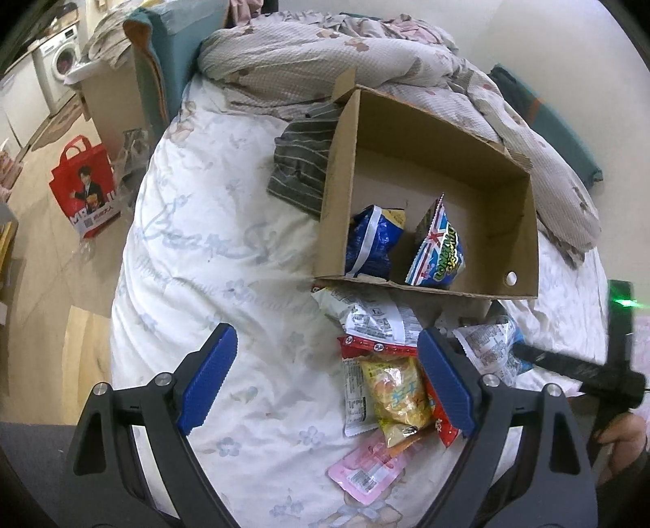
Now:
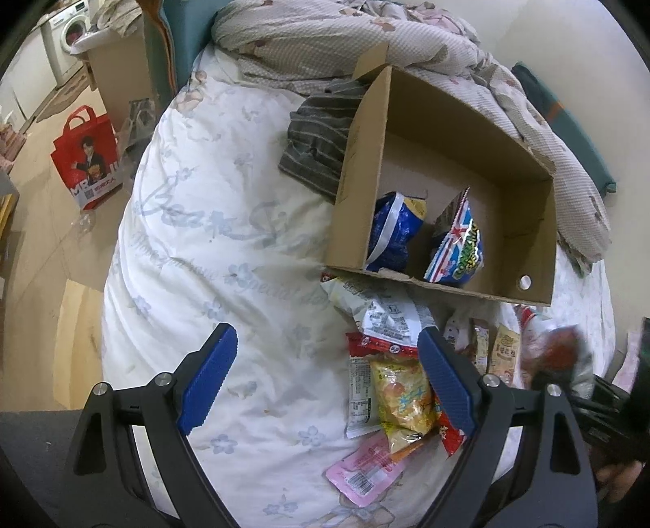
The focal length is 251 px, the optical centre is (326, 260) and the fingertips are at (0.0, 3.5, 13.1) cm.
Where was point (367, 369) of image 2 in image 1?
[359, 369]
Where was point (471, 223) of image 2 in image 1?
[448, 227]
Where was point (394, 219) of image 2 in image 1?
[373, 230]
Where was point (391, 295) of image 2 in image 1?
[375, 299]
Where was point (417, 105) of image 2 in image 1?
[389, 122]
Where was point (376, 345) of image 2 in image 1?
[361, 344]
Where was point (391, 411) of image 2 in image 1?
[384, 406]
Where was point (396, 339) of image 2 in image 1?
[379, 338]
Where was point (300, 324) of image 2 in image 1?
[294, 331]
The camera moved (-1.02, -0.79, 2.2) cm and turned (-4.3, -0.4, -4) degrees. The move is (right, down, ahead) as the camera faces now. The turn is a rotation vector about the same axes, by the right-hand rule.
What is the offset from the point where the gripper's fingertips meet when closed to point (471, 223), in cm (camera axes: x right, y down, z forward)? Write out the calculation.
Match in image 1: (448, 227)
Lens distortion: too large to triangulate
Depth ≈ 22.2 cm
Right of the camera ≈ 14.7 cm
Down from the camera ≈ -3.8 cm
From the fingertips = (right, down, depth) − fingertips = (14.7, -3.8, 22.2) − (0.0, 3.5, 13.1) = (14.7, -7.3, 9.1) cm
If I closed now, would that point be between the fingertips? no
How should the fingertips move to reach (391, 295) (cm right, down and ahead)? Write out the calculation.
Match in image 1: (375, 299)
Lens distortion: too large to triangulate
Depth ≈ 19.6 cm
Right of the camera = (x − centre x) × depth / focal length = (391 − 326) × 19.6 / 251 = 5.1 cm
Down from the camera = (y − centre y) × depth / focal length = (295 − 260) × 19.6 / 251 = 2.7 cm
From the fingertips = (right, down, depth) − fingertips = (5.1, 2.7, 19.6) − (0.0, 3.5, 13.1) = (5.1, -0.8, 6.5) cm
If I closed now, would that point be between the fingertips? no
